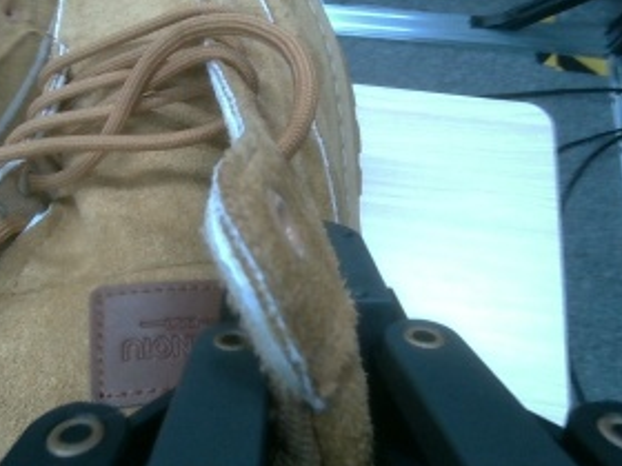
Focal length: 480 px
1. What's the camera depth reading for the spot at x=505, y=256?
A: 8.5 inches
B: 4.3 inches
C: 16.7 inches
C
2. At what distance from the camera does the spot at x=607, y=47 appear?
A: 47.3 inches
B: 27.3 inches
A
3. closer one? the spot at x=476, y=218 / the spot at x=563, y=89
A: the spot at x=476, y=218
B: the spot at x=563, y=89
A
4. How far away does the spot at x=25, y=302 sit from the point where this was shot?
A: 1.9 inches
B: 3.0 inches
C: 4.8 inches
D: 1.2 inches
C
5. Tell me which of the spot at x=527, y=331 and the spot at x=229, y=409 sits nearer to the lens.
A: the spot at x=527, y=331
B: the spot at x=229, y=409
B
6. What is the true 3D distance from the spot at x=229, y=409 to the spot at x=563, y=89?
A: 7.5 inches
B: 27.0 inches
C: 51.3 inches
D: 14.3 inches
C
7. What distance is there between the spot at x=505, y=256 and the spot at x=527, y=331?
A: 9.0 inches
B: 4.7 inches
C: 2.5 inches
C
